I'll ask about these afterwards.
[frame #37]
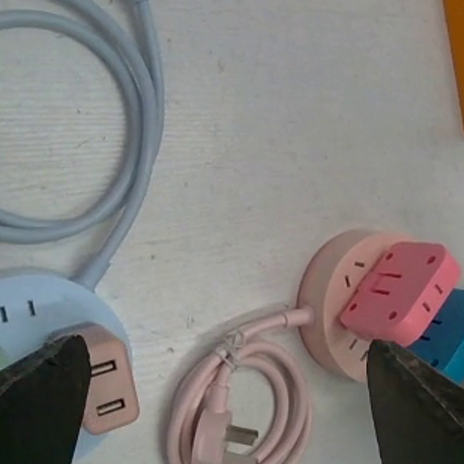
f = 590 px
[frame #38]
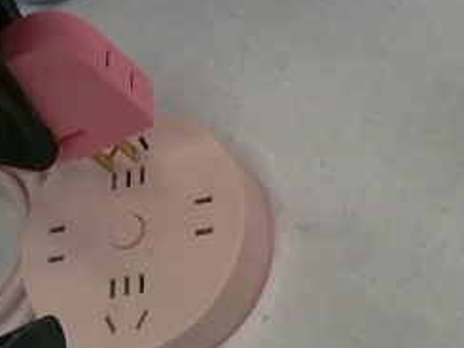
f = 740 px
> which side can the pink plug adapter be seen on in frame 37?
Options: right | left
right
